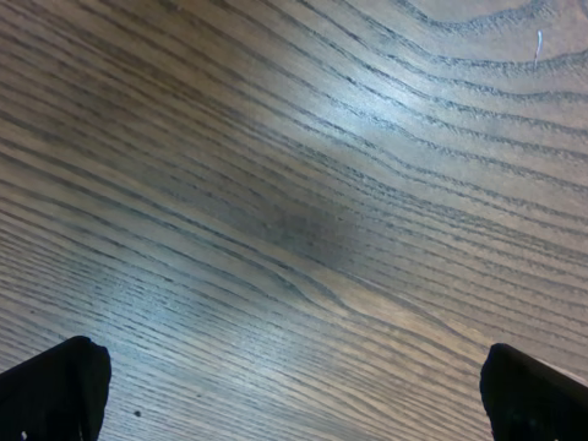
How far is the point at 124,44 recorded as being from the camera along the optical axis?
13.3 centimetres

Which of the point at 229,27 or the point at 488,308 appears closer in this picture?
the point at 229,27

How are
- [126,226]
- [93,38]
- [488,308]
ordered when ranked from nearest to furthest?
[93,38] < [126,226] < [488,308]

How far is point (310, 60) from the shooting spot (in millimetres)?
139

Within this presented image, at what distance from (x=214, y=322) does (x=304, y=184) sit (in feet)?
0.234

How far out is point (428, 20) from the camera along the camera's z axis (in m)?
0.137

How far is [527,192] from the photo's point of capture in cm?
16.0

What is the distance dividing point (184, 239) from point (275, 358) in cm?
6.8

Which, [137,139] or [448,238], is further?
[448,238]

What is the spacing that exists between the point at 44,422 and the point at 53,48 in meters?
0.116

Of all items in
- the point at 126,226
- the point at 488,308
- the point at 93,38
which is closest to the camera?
the point at 93,38

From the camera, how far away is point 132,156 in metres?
0.145

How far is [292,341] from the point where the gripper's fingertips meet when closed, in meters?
0.083

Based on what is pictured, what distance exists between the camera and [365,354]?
0.181m

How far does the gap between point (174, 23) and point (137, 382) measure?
0.150m

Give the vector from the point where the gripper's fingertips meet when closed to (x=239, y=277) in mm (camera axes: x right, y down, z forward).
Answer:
(-21, -10, 69)

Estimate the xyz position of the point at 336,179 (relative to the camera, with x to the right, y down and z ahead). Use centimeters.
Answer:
(1.6, -1.6, 15.3)

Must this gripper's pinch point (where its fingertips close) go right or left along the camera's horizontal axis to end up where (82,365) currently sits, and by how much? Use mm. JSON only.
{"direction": "left", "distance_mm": 46}

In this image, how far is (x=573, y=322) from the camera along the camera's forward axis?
183 mm

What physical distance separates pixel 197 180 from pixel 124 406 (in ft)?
0.374

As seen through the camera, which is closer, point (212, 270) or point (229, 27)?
point (229, 27)

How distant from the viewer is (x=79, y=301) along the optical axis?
0.535ft

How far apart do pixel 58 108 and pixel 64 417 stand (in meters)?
0.104

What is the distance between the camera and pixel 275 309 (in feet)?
0.557

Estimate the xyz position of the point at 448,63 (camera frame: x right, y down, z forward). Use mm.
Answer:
(55, -56, 142)

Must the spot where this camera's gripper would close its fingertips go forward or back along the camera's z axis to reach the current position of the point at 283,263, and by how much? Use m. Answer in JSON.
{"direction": "forward", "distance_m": 0.068}

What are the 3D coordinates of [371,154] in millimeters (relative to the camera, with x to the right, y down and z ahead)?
(29, -25, 151)
